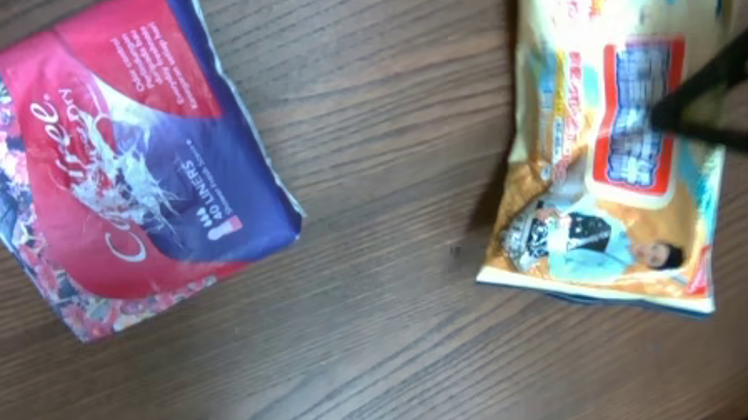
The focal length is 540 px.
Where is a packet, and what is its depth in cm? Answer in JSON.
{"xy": [89, 129], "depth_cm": 22.9}
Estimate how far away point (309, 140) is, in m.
0.311
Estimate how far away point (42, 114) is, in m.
0.224
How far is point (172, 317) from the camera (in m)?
0.317
